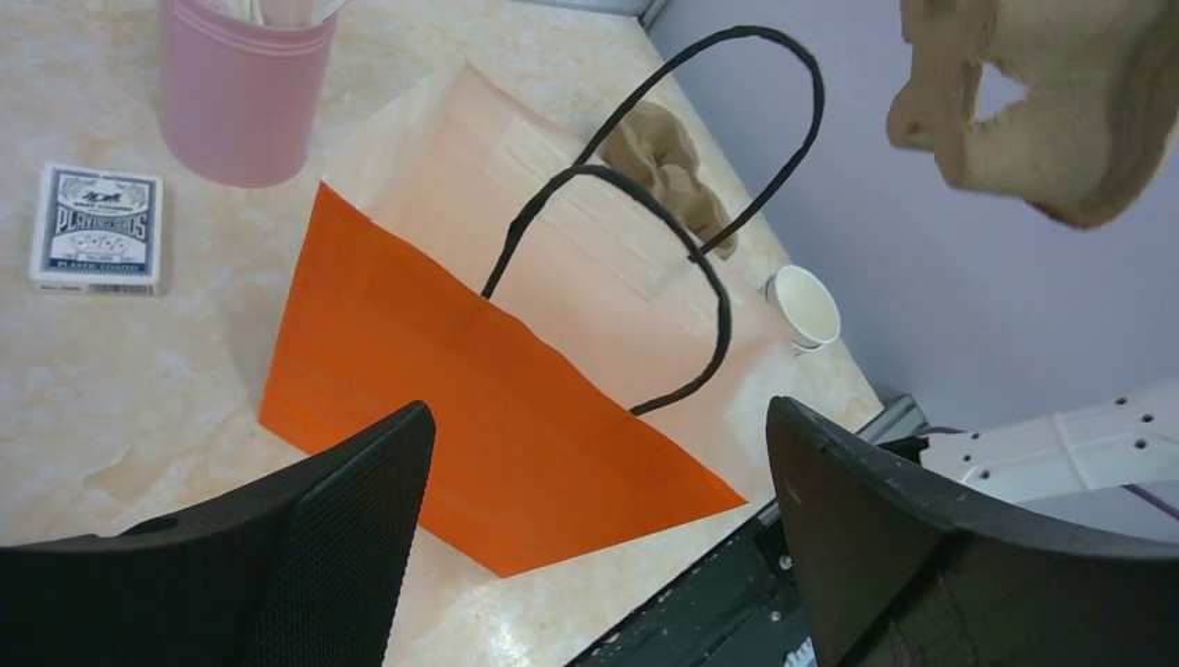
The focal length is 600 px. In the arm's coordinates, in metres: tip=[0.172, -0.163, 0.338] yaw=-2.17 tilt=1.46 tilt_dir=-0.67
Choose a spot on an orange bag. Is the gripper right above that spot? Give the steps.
Orange bag: pixel (562, 478)
Going straight down, the gripper lands at: (347, 601)
Error right in the picture ≈ 0.061 m
Error up in the picture ≈ 0.037 m
Picture right, in the arm's axes = (cos(yaw), sin(yaw)) = (cos(-2.17), sin(-2.17)) = (-0.564, -0.826)
Picture up, in the arm's axes = (-sin(yaw), cos(yaw)) = (0.826, -0.564)
Move = error right · picture right + error up · picture up = 0.061 · (-0.564, -0.826) + 0.037 · (0.826, -0.564) = (-0.004, -0.071) m
New position = tip + move = (0.172, -0.163) + (-0.004, -0.071) = (0.168, -0.234) m
Distance to move = √((-0.004)² + (-0.071)²) = 0.071 m
Lined up (within 0.02 m)? 0.071 ≥ 0.02, so no
